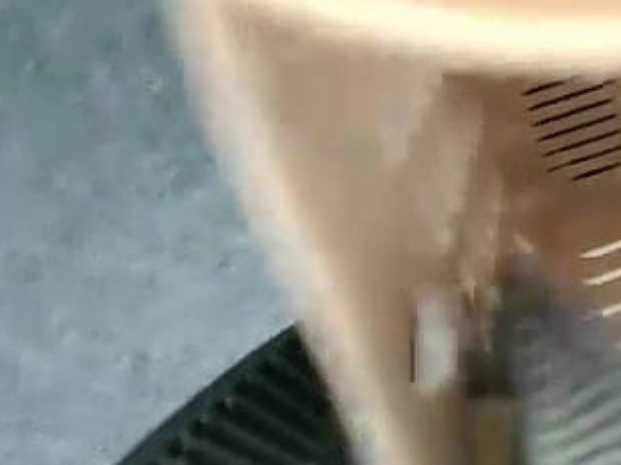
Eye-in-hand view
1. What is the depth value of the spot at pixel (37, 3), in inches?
About 8.6 in from the camera.
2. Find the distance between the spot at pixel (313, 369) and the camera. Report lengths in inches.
4.4 in.
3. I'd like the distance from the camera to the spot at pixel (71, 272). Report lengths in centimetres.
The camera is 24.2 cm from the spot at pixel (71, 272).
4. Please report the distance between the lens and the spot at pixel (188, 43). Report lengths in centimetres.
Roughly 21.5 cm.
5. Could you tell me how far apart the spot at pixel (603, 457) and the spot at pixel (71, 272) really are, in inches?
Somewhere around 6.8 in.
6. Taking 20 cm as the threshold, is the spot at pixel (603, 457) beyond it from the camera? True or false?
false
